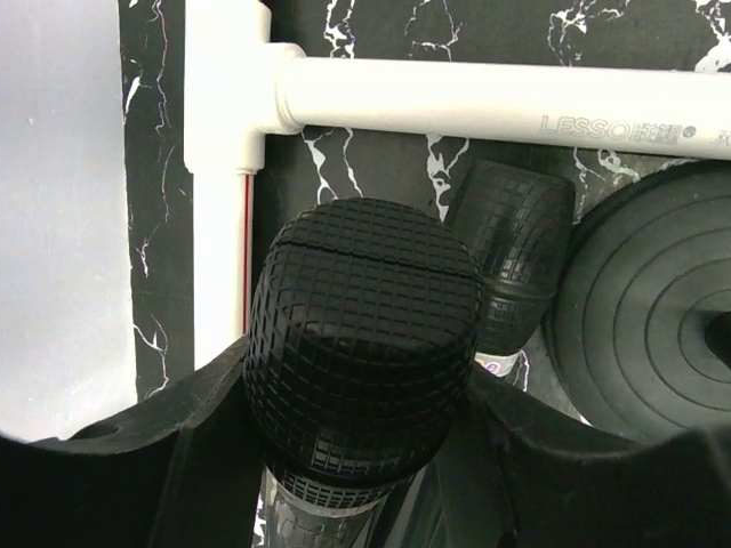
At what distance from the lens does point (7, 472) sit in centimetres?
3.8

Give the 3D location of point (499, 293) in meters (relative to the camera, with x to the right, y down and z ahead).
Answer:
(0.044, 0.007, 0.165)

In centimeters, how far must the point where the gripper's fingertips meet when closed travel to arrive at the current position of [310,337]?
6.4

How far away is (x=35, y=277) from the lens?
0.816 feet

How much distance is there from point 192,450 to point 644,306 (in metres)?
0.153

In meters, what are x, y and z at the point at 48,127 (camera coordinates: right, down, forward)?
(-0.158, -0.073, 0.242)

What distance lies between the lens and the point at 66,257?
0.862 ft

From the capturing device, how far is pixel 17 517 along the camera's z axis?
3.9 centimetres

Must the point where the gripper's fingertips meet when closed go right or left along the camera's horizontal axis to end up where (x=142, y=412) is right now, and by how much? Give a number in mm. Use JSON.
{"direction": "left", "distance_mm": 34}

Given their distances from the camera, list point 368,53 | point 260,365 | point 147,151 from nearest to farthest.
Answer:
point 260,365
point 368,53
point 147,151

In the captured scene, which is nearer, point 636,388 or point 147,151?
point 636,388

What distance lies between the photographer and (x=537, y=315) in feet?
0.561

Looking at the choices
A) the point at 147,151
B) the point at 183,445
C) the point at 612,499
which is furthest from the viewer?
the point at 147,151

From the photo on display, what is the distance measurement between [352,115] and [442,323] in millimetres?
120

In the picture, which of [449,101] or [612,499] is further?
[449,101]

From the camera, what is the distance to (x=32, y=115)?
9.24 inches

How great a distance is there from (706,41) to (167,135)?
0.225 meters

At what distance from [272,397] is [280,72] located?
0.453ft

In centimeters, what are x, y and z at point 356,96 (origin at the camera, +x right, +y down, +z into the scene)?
(-0.3, -6.5, 18.1)

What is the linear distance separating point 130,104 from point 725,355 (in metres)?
0.270

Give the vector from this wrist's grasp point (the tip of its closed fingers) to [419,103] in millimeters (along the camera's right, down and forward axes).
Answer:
(24, -79, 24)

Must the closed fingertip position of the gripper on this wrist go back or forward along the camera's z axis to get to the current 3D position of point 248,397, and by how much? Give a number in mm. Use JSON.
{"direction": "back", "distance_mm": 47}

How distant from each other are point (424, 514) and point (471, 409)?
154 mm

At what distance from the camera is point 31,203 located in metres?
0.243

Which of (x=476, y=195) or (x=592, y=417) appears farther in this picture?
(x=592, y=417)

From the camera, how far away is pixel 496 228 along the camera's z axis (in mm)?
160

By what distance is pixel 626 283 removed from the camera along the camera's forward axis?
0.167 metres
